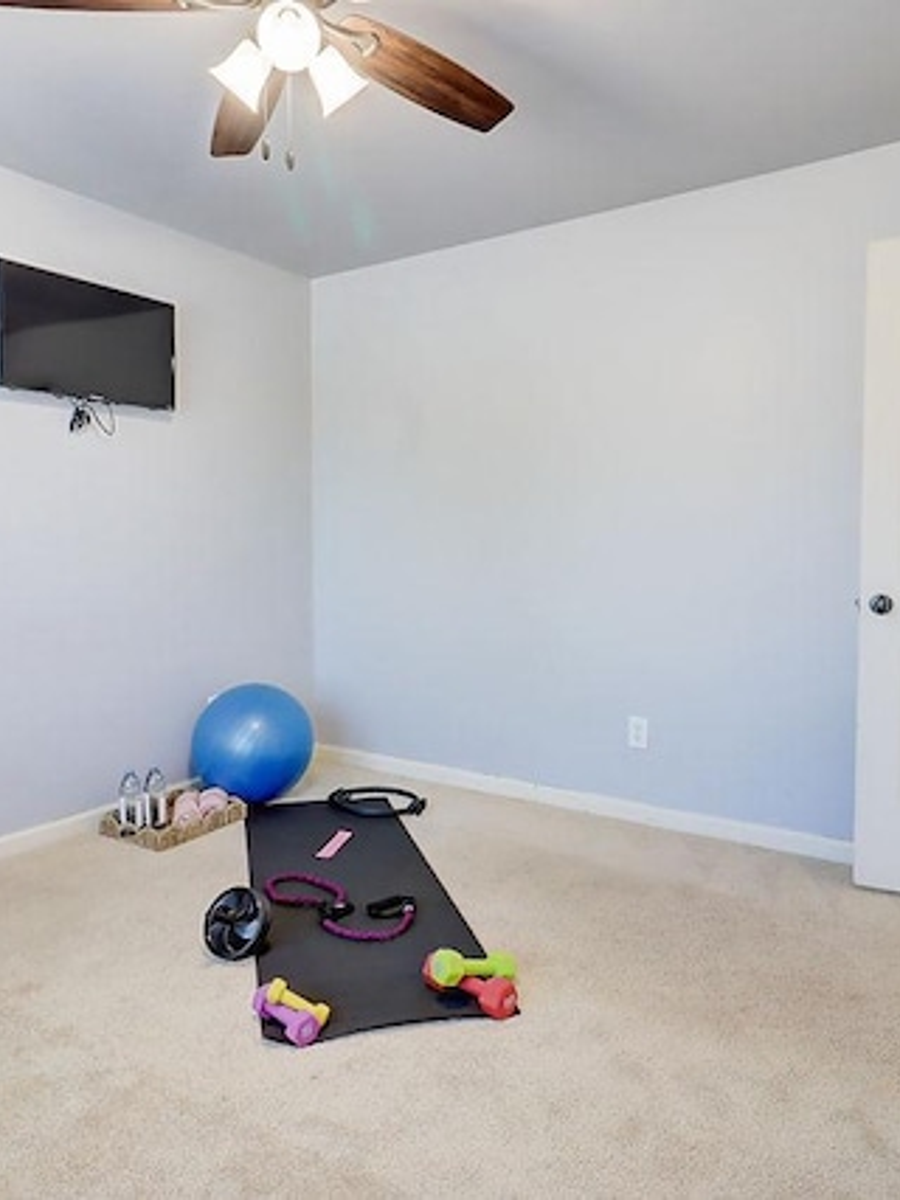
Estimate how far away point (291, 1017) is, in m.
1.923
